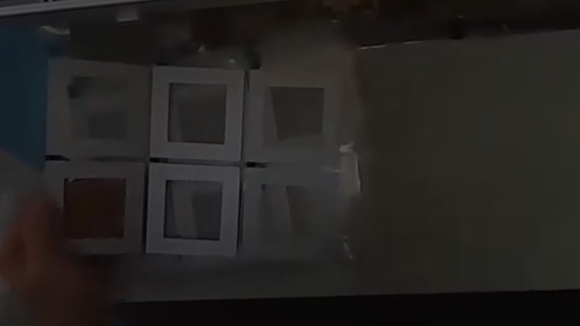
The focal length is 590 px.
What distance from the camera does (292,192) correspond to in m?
0.516

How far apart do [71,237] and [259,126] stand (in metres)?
0.187

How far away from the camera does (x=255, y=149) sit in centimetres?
52.3

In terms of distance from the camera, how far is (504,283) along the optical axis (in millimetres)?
539

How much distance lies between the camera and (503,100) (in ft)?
1.772

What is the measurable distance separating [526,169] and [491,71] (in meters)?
0.096

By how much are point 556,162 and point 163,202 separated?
35.7cm

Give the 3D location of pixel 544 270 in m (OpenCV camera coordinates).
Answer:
(0.229, 0.097, 0.530)

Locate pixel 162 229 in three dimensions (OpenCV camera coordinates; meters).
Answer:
(-0.116, 0.061, 0.536)

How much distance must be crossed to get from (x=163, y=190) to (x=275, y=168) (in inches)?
4.09

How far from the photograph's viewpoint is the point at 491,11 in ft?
1.733

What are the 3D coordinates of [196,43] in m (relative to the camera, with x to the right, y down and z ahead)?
(-0.091, -0.116, 0.574)

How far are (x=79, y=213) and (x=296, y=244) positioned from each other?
0.189 meters

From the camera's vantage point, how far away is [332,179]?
0.516m

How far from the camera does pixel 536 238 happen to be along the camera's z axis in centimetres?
53.1

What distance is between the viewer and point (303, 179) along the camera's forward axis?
516mm

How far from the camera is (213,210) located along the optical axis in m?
0.532

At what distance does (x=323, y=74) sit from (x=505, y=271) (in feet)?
0.807
